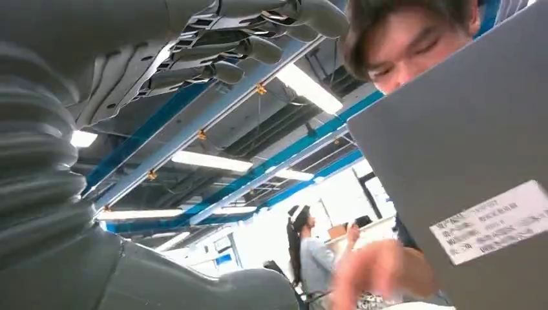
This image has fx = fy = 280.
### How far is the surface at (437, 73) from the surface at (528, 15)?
roughly 5.9 centimeters

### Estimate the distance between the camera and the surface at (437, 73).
roughly 19.6 centimeters

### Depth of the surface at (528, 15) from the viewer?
roughly 17.7 centimeters

